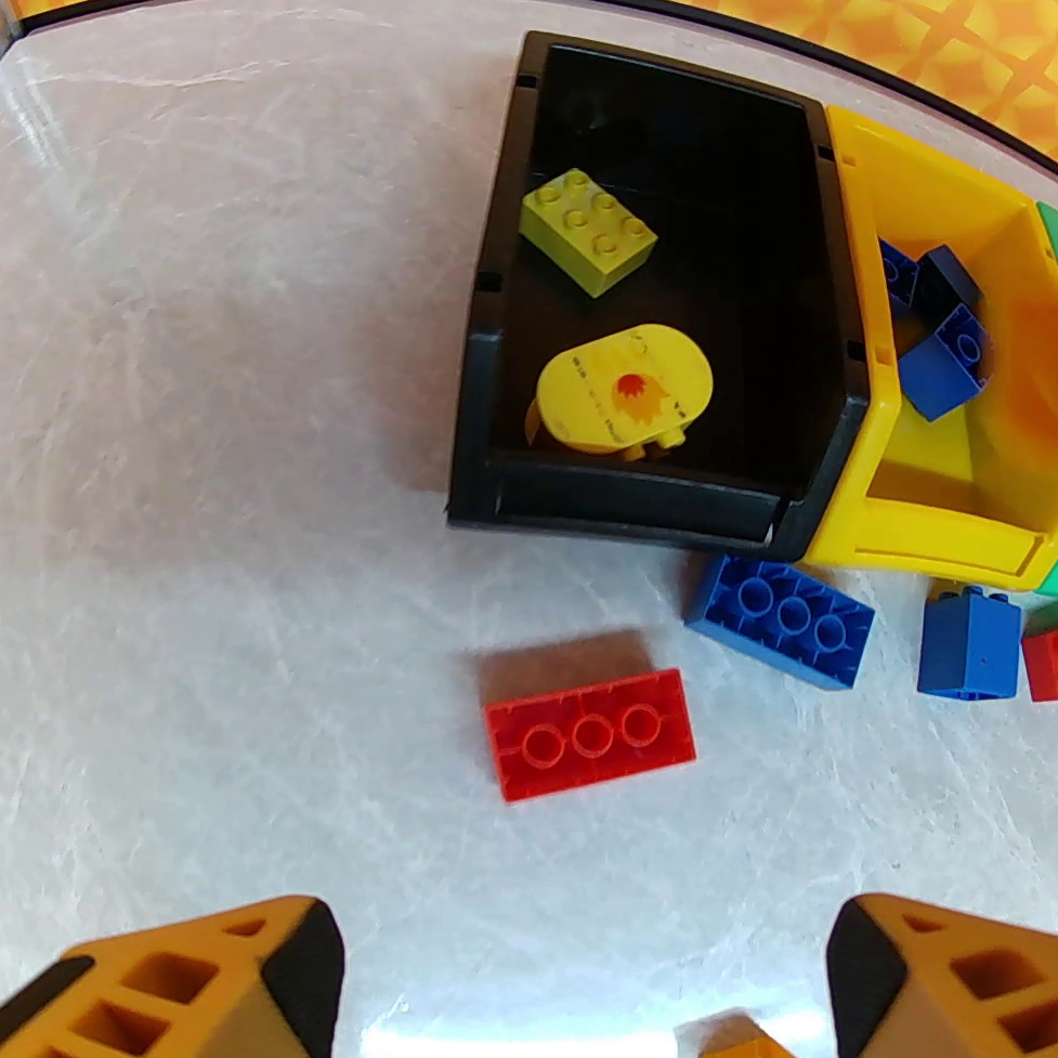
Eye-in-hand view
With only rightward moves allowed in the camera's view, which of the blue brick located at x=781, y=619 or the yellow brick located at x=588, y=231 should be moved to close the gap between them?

The yellow brick

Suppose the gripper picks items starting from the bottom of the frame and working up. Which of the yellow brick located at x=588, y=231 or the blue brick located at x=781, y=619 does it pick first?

The blue brick

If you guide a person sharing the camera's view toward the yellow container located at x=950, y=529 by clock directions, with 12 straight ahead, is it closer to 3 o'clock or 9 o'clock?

3 o'clock

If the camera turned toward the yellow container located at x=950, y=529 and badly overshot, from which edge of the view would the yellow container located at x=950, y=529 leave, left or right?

Left

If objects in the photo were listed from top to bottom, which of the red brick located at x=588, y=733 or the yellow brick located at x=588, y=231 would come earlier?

The yellow brick

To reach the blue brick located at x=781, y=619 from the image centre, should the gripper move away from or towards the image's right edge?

Towards

